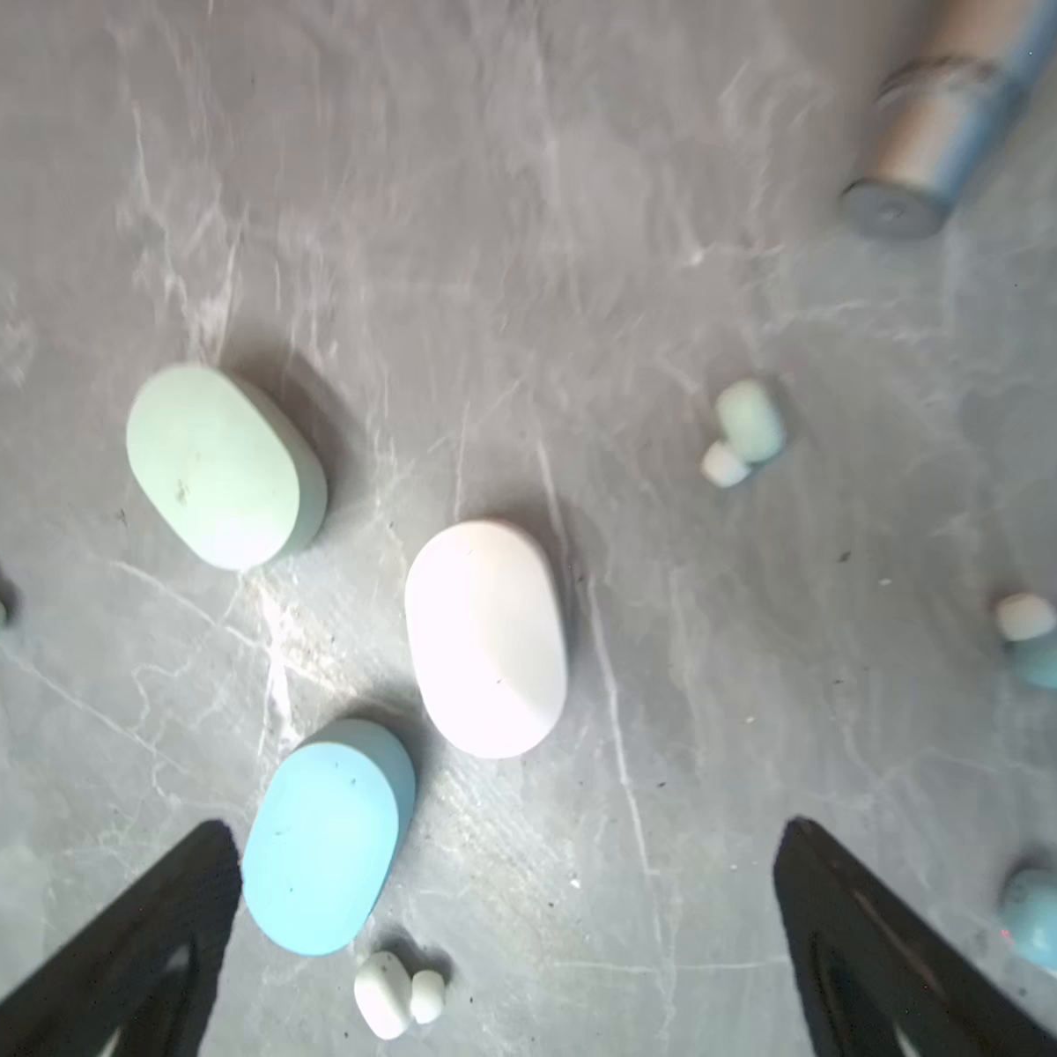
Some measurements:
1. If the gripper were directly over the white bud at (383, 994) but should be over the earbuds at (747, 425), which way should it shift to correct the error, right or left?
right
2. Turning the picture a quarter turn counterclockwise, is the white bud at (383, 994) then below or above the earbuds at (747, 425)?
below
